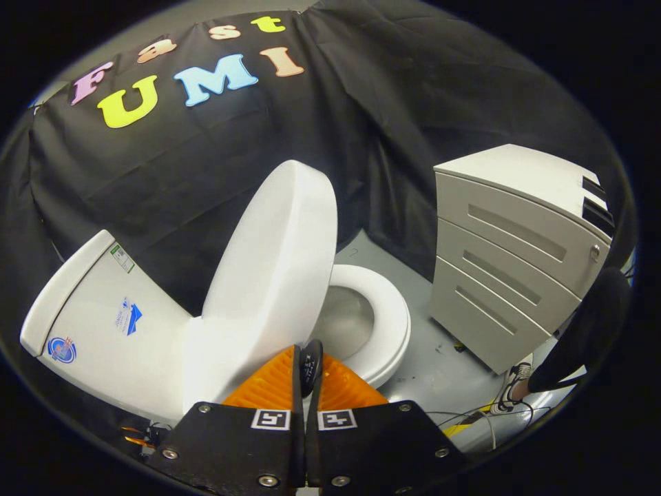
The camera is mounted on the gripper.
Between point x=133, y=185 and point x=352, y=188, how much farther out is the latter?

about 63cm

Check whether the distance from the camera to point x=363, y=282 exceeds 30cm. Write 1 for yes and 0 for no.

1

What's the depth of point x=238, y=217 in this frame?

about 105cm

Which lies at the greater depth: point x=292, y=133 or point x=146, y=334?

point x=292, y=133

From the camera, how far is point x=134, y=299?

about 29cm

